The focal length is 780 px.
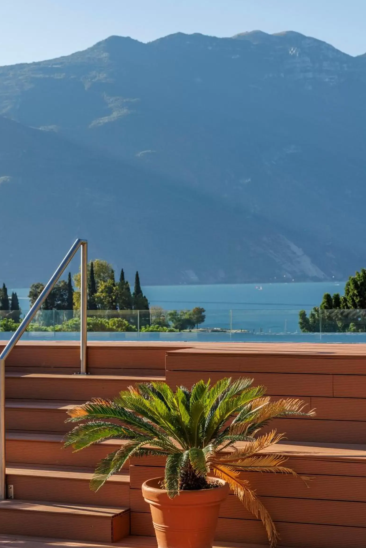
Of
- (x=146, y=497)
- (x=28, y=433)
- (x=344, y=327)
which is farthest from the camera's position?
(x=344, y=327)

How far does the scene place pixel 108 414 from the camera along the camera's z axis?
397 cm

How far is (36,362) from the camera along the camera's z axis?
5663mm

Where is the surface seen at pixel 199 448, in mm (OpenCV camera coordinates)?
(76, 828, 3700)

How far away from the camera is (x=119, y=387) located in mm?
5025

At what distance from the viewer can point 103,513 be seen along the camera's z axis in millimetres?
4147

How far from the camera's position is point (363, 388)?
13.9 feet

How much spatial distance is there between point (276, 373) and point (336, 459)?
0.70 meters

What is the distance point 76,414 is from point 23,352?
1.75 meters

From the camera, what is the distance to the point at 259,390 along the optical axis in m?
4.00

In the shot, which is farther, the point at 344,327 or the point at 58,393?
the point at 344,327

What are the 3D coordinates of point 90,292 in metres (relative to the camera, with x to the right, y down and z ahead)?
(-2.82, 0.57, 23.68)

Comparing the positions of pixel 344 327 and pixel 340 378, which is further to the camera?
pixel 344 327

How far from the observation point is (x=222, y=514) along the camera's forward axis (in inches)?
161

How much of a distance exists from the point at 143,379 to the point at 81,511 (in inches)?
43.3

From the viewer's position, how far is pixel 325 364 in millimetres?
4312

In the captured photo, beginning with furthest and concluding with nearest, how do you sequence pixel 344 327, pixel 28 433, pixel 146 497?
pixel 344 327 → pixel 28 433 → pixel 146 497

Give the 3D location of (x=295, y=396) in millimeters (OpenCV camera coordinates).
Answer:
(627, 681, 4344)

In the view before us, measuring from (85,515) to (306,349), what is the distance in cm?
192

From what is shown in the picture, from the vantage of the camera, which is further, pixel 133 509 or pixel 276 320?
pixel 276 320

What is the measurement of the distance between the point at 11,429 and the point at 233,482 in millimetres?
1845

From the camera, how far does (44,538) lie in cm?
418

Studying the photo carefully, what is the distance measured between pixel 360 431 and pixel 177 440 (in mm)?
1032
